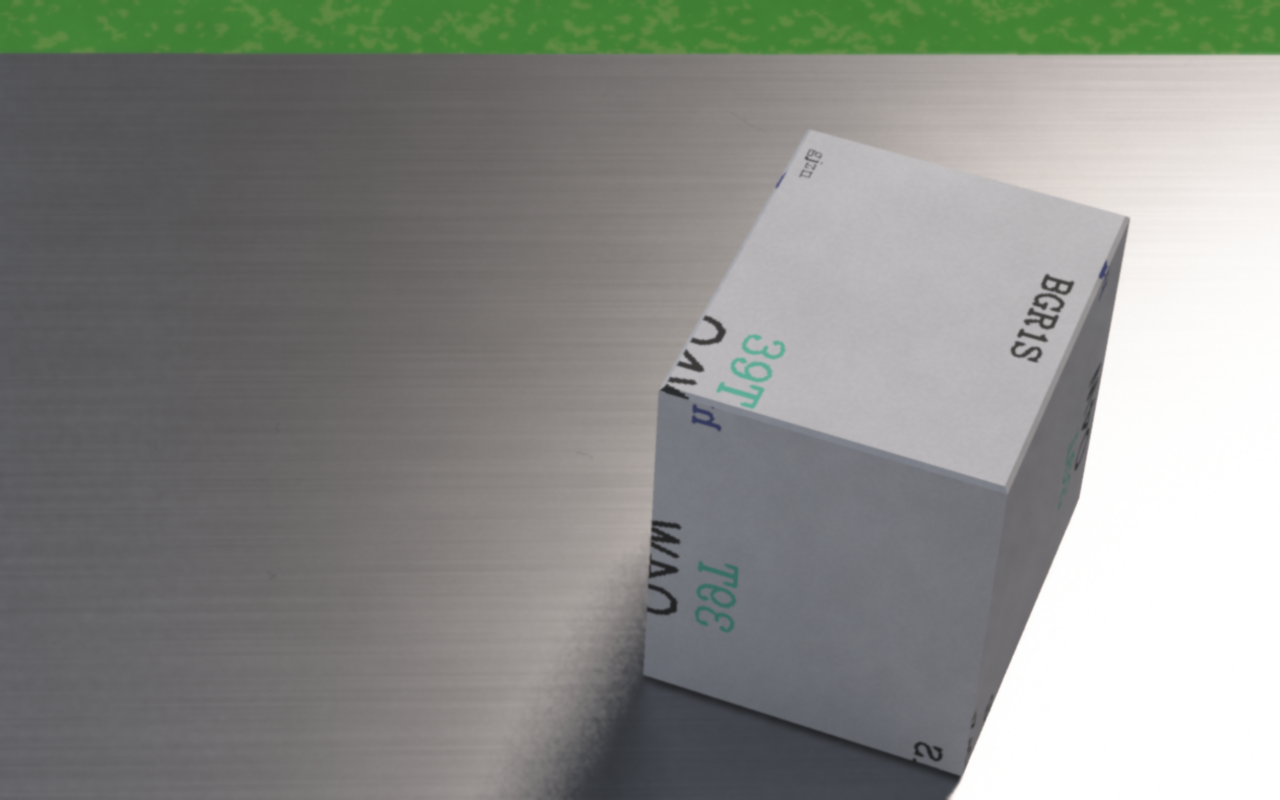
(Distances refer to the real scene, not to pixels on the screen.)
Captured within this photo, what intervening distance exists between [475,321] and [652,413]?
0.043 metres

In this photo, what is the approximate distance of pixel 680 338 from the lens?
65.5 cm

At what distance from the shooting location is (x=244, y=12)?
2.164m

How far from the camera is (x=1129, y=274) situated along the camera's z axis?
67.4 cm

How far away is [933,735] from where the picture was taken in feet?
1.878

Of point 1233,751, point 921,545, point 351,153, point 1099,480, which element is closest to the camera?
point 921,545

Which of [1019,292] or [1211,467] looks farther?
[1211,467]

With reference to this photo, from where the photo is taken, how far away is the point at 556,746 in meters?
0.579

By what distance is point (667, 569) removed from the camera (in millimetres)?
570

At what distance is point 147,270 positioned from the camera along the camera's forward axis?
2.179ft

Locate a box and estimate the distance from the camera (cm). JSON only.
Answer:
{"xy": [878, 447], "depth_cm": 53.4}

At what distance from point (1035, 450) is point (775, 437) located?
0.043 meters

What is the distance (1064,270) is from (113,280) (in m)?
0.200

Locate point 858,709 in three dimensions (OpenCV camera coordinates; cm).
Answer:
(3.8, 5.3, 57.5)

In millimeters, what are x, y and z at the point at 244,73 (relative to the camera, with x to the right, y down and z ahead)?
(-84, -69, 710)

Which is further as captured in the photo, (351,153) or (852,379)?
(351,153)

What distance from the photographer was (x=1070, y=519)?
0.621 m

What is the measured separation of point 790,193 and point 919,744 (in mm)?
97
